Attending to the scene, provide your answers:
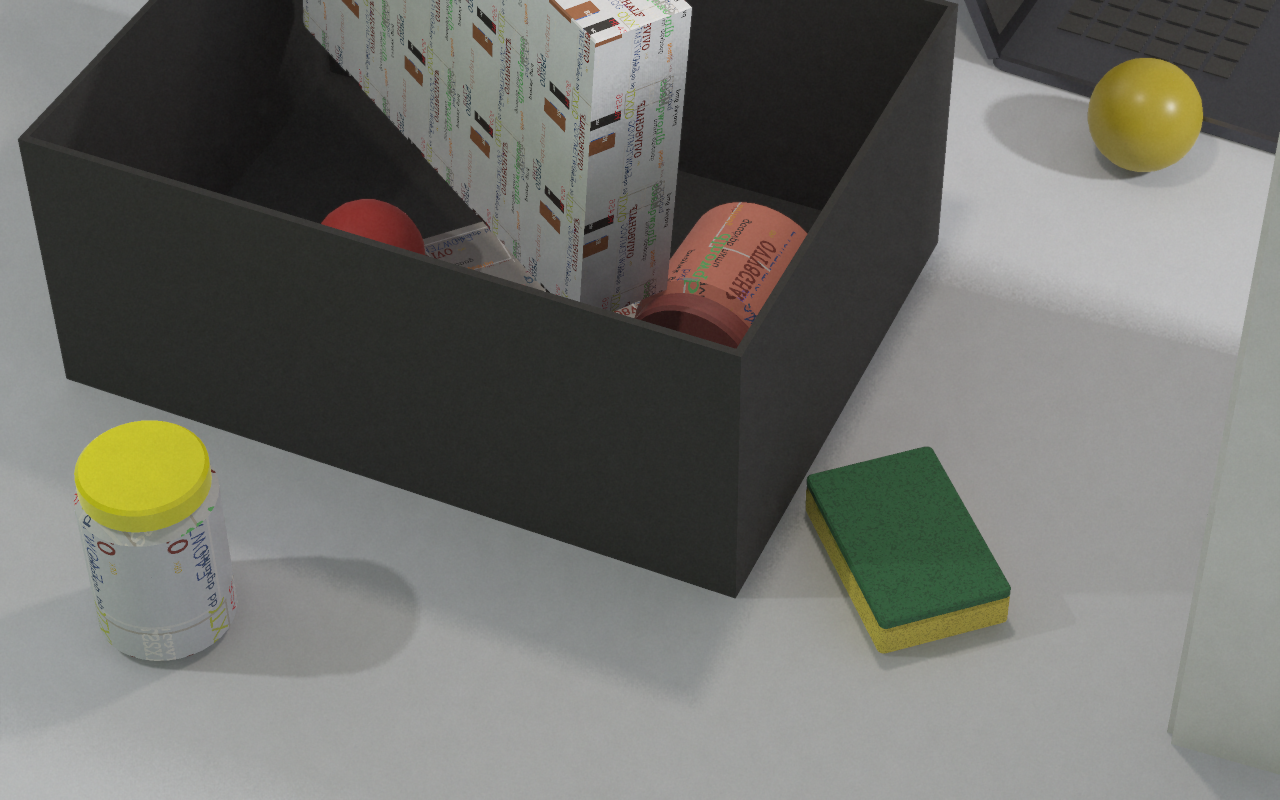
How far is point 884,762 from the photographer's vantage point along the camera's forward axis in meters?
1.403

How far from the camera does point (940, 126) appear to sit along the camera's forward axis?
5.241ft

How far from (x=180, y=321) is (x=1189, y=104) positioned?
59.4cm

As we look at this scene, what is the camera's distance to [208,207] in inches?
57.15

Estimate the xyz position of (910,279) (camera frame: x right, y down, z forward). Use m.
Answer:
(0.153, -0.068, 1.636)

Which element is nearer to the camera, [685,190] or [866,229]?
[866,229]

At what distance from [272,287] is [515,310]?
0.469ft

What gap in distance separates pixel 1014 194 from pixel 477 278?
1.407 feet

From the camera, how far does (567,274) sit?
1.483 meters

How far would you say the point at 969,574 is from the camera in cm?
145.5

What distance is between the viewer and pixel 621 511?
57.95 inches

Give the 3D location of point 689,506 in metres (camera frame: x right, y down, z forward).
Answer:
(0.025, 0.053, 1.447)

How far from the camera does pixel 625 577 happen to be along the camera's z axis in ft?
4.889

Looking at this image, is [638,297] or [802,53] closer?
[638,297]

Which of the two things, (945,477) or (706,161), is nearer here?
(945,477)

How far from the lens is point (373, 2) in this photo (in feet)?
5.125

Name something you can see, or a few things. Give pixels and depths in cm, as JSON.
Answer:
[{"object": "sponge", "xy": [907, 549], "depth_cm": 146.8}, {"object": "ball", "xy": [1145, 114], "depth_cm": 167.0}]

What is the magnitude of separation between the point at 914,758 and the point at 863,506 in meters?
0.147
